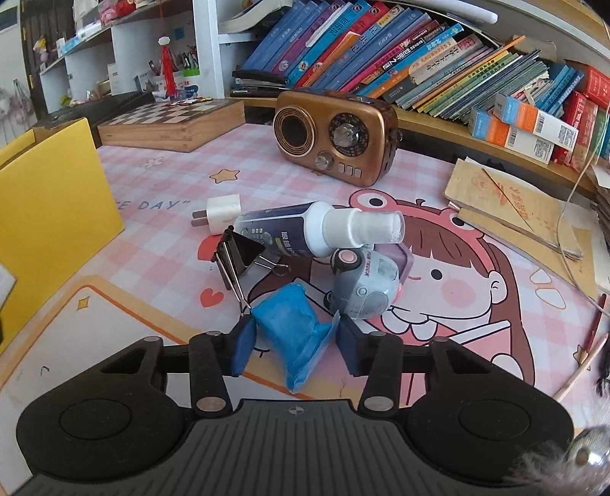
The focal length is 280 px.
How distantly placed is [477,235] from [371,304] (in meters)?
0.16

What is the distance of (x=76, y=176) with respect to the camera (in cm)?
17.7

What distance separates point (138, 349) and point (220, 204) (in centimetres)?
16.1

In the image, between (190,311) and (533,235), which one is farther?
(533,235)

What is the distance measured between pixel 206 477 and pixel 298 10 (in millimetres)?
572

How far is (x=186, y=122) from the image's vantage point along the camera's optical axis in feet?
1.14

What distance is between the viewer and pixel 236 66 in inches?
18.41

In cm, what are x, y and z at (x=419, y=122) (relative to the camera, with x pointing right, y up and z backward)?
(19.1, 19.8, -36.9)

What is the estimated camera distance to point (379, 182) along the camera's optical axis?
11.59 inches

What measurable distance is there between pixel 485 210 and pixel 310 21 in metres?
0.42

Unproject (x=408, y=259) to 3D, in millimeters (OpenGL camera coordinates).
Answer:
(69, -3, -162)

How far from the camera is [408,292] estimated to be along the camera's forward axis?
185 millimetres

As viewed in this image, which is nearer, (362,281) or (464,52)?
(362,281)

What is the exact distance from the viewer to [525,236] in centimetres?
21.8

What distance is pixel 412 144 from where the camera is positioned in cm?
39.4

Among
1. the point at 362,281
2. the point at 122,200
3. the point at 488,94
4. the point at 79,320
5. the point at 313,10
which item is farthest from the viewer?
the point at 313,10

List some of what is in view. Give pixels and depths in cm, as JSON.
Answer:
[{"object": "spray bottle", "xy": [316, 231], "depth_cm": 15.3}, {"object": "brown retro radio", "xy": [336, 136], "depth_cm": 25.4}, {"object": "grey toy truck", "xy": [363, 286], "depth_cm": 14.6}, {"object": "blue packet", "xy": [293, 327], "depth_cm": 13.1}, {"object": "white charger plug", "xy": [221, 212], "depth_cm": 21.8}, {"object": "black binder clip", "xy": [239, 253], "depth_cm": 16.4}]

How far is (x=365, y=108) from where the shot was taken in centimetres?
23.1
